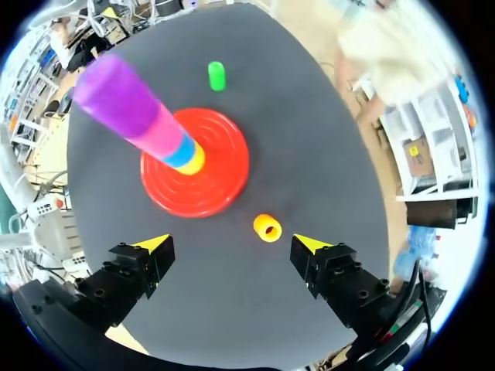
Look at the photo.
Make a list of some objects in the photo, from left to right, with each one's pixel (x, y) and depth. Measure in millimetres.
- green cylinder: [216, 69], 211 mm
- red plate: [223, 175], 223 mm
- yellow cylinder: [266, 226], 184 mm

